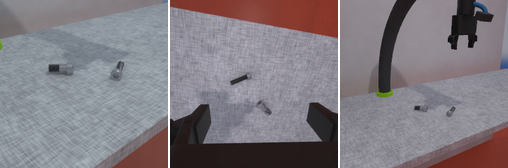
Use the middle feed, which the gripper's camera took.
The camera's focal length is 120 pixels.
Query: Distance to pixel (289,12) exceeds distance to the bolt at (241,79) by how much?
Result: 71.7 centimetres
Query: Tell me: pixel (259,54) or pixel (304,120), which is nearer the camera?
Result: pixel (259,54)
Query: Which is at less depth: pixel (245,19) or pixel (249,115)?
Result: pixel (249,115)
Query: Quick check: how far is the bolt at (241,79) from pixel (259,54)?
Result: 9.1 centimetres
